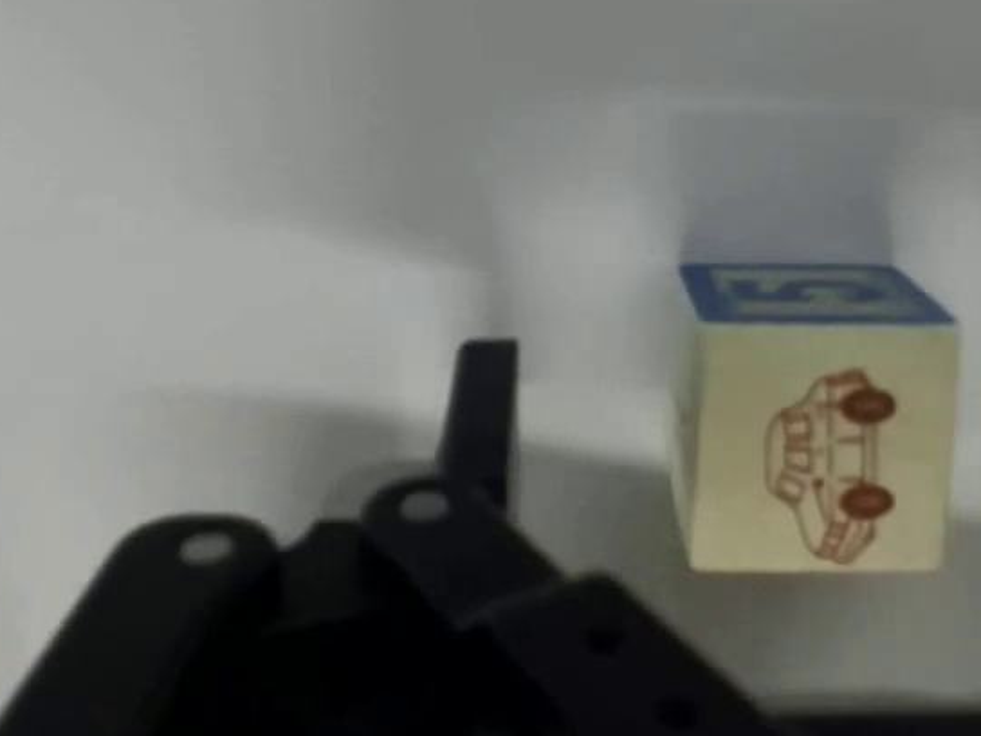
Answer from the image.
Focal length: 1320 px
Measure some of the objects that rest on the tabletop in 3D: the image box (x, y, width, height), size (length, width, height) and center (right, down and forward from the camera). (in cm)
1. wooden toy block: [673, 263, 286, 309], [3.2, 3.0, 2.6], [3.7, 0.4, 16.1] cm

